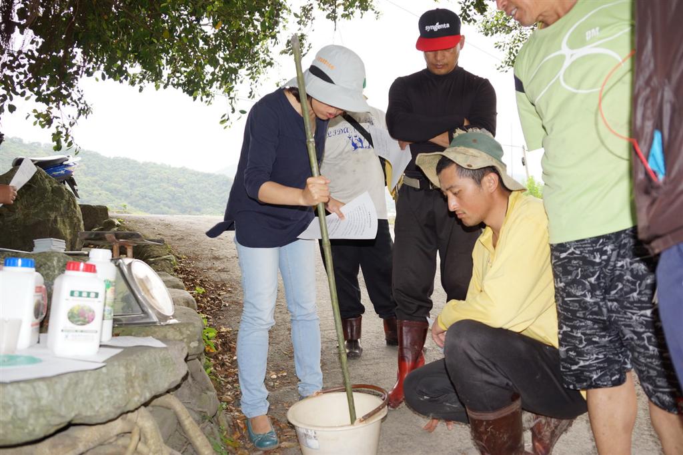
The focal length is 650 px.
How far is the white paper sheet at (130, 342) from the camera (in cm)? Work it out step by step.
Opposite edges: (101, 343), (164, 343)
True span ≈ 23.4 cm
Span in the image = 164 - 101 = 63 px
Distance = focal length · true span / span in the image = 650 · 23.4 / 63 = 241.4 cm
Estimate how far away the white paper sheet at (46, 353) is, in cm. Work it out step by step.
Opposite edges: (21, 350), (113, 355)
True span ≈ 29.9 cm
Span in the image = √((113 - 21)² + (355 - 350)²) = 92 px
Distance = focal length · true span / span in the image = 650 · 29.9 / 92 = 211.2 cm
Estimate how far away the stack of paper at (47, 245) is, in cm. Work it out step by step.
Opposite edges: (33, 245), (66, 245)
True span ≈ 14.9 cm
Span in the image = 66 - 33 = 33 px
Distance = focal length · true span / span in the image = 650 · 14.9 / 33 = 293.5 cm
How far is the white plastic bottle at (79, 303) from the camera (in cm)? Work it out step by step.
Opposite edges: (82, 262), (71, 357)
True span ≈ 30.8 cm
Span in the image = √((82 - 71)² + (357 - 262)²) = 96 px
Distance = focal length · true span / span in the image = 650 · 30.8 / 96 = 208.5 cm
